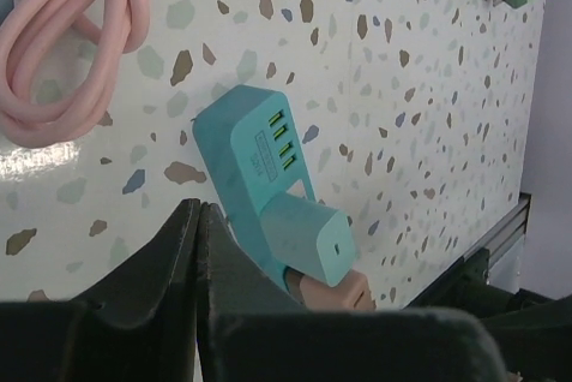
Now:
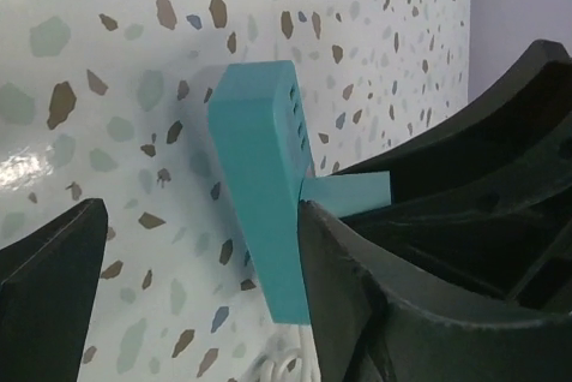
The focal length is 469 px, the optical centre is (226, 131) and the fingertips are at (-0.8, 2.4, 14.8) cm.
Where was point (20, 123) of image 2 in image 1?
[153, 77]
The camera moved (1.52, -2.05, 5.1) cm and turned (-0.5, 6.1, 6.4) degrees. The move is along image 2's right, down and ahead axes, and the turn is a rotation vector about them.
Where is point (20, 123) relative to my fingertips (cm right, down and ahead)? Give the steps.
Match in image 1: (153, 77)
Lens distortion: small
Without the rotation = (153, 77) rotated by (0.5, -6.1, -6.4) degrees = (95, 83)
Disparity in x = 95 - 20 = 75 px
Pixels from centre = 95 - 226 = -131 px
Depth = (focal length * move right - pixels from centre * move ahead) / disparity = (469 * 1.52 - (-131) * 5.1) / 75 = (712.88 - (-668.1)) / 75 = 1380.98 / 75 = 18.4 cm
Right of the camera = (x - centre x) * depth / focal length = (20 - 226) * 18.4 / 469 = -8.1 cm
Down from the camera = (y - centre y) * depth / focal length = (123 - 131) * 18.4 / 469 = -0.3 cm
From the fingertips = (right, down, depth) - fingertips = (-8.1, -0.3, 18.4) - (-0.8, 2.4, 14.8) = (-7.3, -2.7, 3.6) cm
Would closing now pinch that exact spot? no
